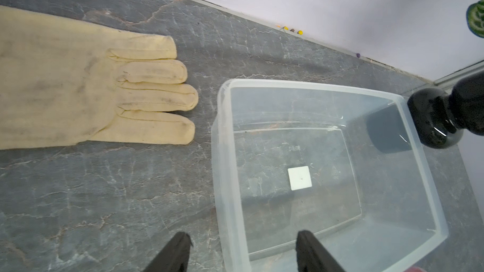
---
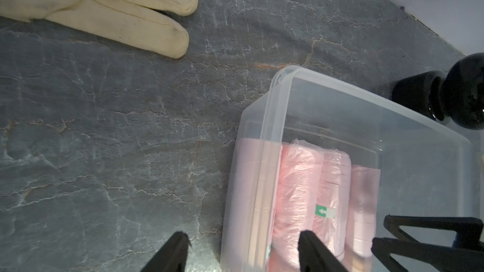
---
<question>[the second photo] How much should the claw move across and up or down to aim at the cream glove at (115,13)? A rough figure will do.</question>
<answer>11cm to the left, 11cm up</answer>
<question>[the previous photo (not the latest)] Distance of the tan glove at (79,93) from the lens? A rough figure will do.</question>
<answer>18cm</answer>
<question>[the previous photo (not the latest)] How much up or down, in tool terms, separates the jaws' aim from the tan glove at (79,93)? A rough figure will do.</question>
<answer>5cm up</answer>
